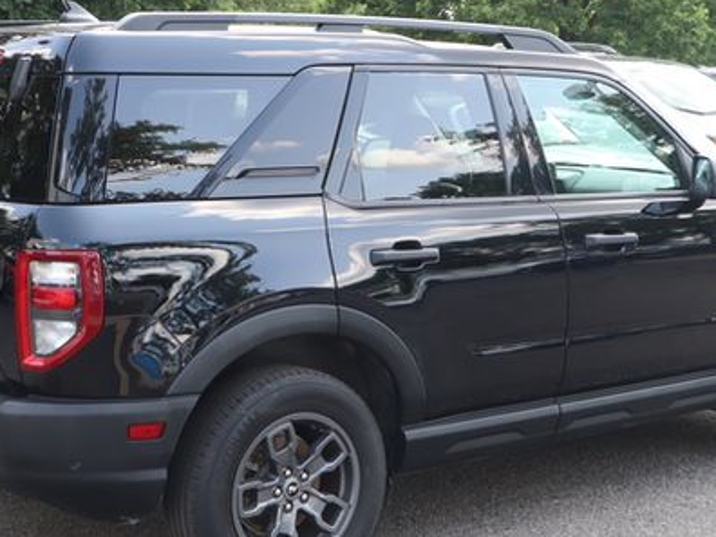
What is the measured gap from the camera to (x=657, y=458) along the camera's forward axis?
525cm

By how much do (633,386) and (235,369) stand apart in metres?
1.66

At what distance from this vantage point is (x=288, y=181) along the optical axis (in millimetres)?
3803

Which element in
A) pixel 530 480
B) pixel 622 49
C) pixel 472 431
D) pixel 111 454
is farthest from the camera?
pixel 622 49

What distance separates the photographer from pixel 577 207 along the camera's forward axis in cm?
440

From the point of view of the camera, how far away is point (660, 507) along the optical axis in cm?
464

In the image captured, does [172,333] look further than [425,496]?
No

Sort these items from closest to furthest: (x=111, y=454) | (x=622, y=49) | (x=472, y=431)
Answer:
(x=111, y=454), (x=472, y=431), (x=622, y=49)

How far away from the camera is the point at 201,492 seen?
3544mm

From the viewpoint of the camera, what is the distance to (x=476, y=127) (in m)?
4.26

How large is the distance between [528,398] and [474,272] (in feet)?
1.78

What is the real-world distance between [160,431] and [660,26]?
2005cm

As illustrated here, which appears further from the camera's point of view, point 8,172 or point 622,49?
point 622,49

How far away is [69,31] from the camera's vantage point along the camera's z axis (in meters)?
3.71

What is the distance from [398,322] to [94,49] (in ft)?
4.13

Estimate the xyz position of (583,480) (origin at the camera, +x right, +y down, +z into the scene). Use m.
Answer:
(0.92, 0.87, 4.96)

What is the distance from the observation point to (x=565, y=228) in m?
4.31

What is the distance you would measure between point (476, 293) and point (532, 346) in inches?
12.9

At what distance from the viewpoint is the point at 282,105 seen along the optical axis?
12.5ft

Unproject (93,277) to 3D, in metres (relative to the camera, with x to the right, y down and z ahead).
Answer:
(-0.73, 0.03, 3.35)

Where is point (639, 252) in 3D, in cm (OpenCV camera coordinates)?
(104, -6, 450)

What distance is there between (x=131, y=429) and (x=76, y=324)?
34 cm

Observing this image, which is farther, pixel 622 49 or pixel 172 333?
pixel 622 49
